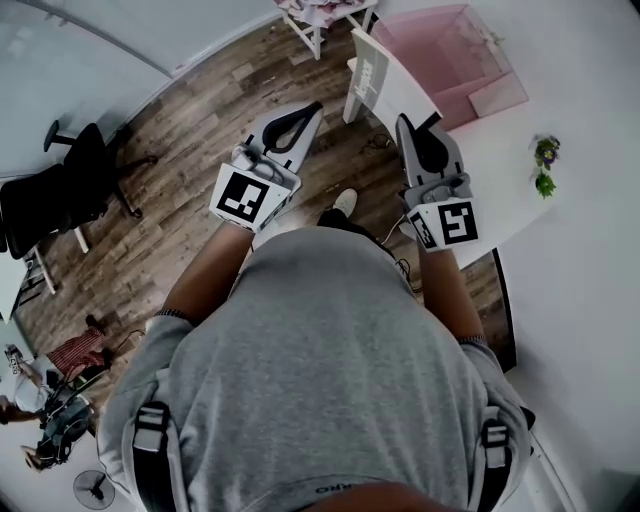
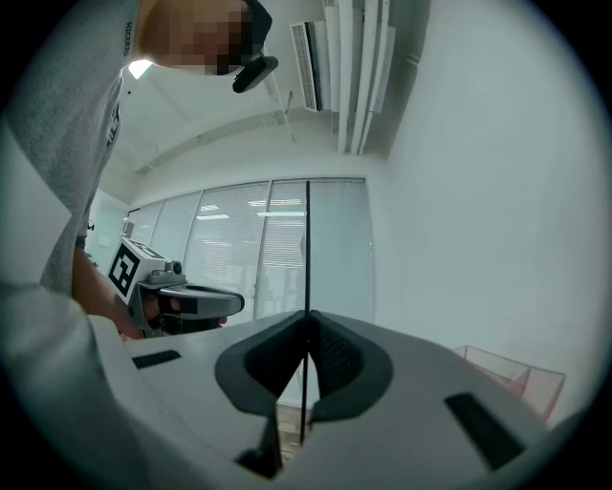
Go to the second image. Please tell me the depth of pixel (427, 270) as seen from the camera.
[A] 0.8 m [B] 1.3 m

[A] 0.8 m

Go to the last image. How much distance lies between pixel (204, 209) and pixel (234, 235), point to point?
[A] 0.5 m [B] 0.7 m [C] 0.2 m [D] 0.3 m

[B] 0.7 m

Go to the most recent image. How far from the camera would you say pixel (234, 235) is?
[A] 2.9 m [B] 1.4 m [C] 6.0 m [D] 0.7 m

[B] 1.4 m

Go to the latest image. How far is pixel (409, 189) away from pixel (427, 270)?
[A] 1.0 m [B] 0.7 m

[B] 0.7 m

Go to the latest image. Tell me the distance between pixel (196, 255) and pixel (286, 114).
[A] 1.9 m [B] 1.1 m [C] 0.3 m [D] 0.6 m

[A] 1.9 m

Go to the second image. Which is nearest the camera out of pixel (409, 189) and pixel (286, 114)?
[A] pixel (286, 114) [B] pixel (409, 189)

[B] pixel (409, 189)

